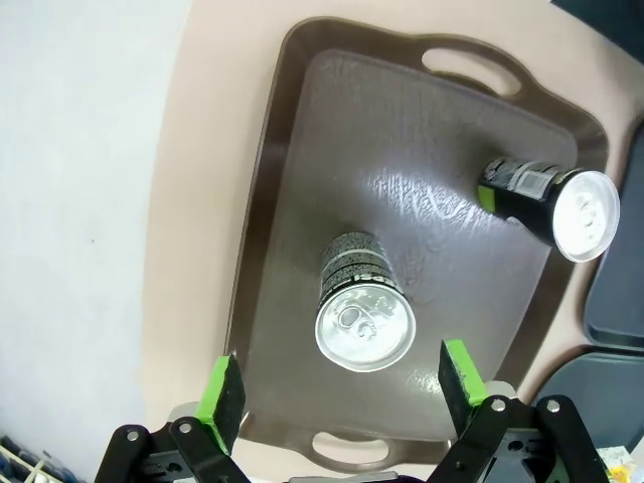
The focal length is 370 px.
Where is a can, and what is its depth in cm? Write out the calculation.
Location: (365, 321)
Endpoints: (319, 302), (408, 302)
Apparent size = 408 - 319 = 89 px
Real size ≈ 4.5 cm
Depth = focal length * real size / apparent size = 370 * 4.5 / 89 = 18.7 cm
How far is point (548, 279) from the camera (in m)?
0.295
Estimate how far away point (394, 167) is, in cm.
27.7
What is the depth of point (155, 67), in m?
0.258
